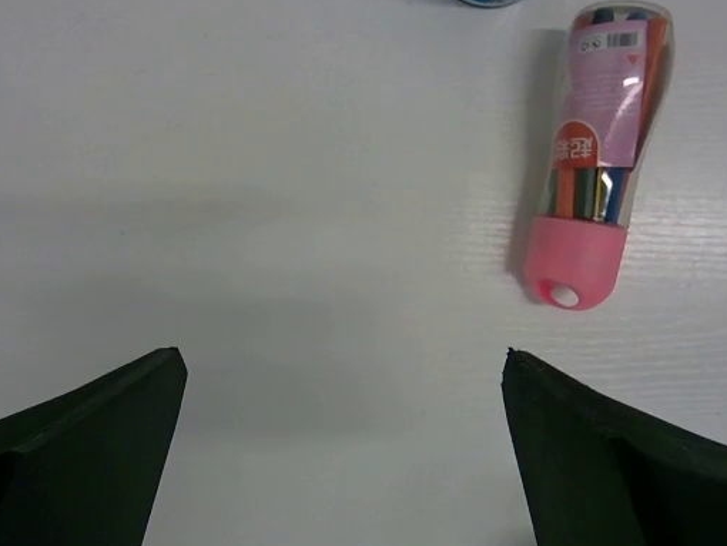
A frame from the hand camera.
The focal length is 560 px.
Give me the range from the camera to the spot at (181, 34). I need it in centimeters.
~28.9 cm
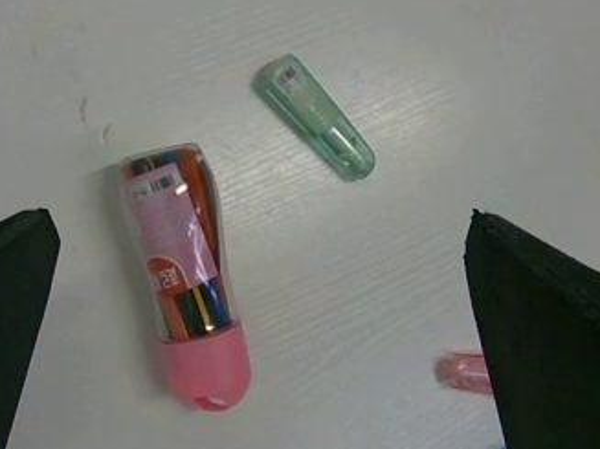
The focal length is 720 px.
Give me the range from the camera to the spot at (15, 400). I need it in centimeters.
~13.4 cm
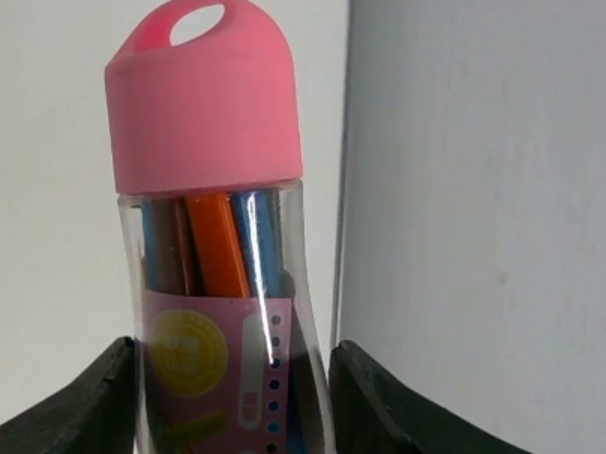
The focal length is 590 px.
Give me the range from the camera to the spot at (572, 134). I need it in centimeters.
~55.0 cm
